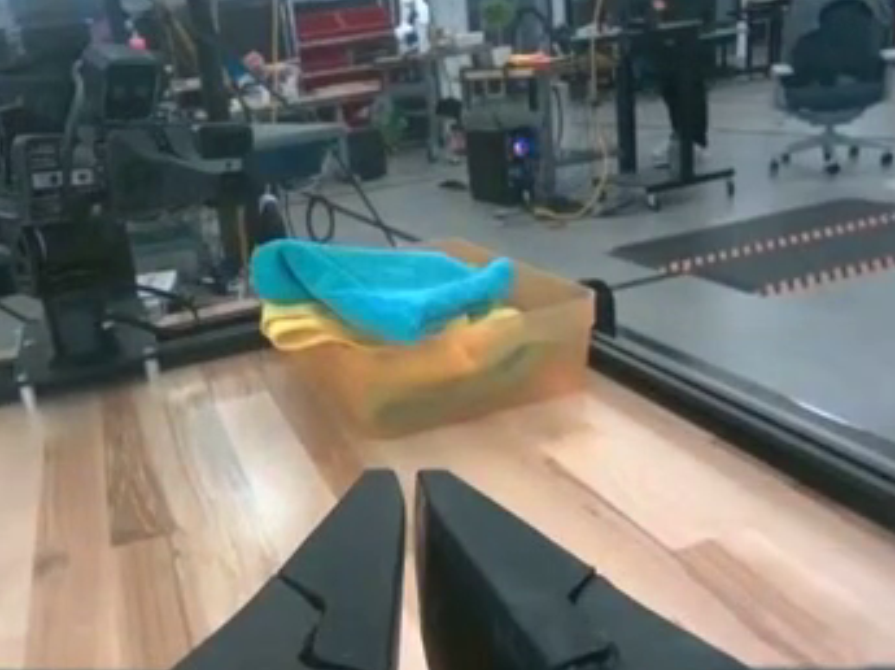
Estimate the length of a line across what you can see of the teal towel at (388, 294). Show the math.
Physical size ≈ 16.9 cm
Opposite edges: (253, 283), (493, 304)
Size in the image = √((493 - 253)² + (304 - 283)²) = 241 px
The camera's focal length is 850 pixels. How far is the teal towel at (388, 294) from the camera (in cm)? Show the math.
Depth = focal length × physical size / size in the image = 850 × 16.9 / 241 = 59.6 cm
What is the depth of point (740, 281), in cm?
336.4
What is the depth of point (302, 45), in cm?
441.6
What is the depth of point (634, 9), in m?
4.35
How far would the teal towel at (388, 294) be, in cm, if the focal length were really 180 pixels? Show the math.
Depth = focal length × physical size / size in the image = 180 × 16.9 / 241 = 12.6 cm
